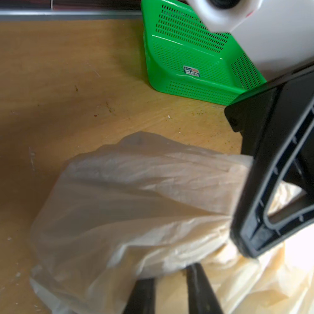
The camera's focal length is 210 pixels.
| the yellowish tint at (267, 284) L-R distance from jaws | right by 4.7 cm |
